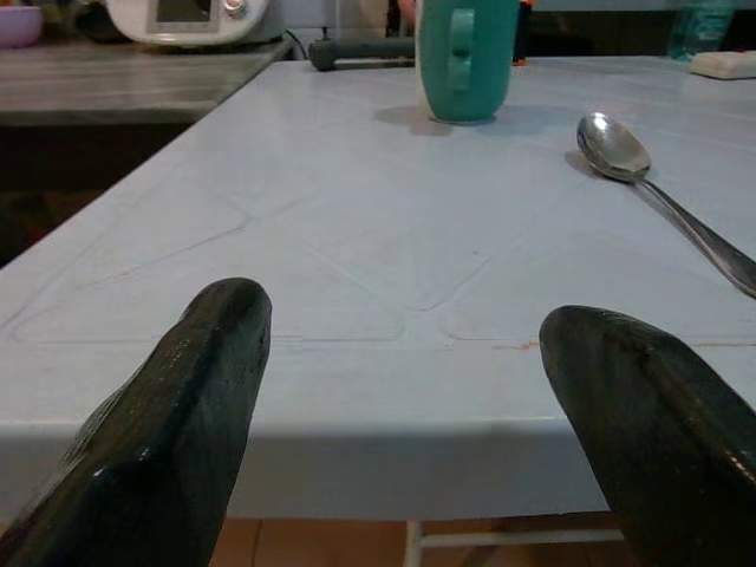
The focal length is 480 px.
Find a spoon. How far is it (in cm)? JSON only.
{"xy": [612, 150], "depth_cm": 28.9}
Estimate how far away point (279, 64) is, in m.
0.720
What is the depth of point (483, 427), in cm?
13.2
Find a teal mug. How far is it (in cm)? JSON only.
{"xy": [463, 36], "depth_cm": 34.1}
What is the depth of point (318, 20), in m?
1.050
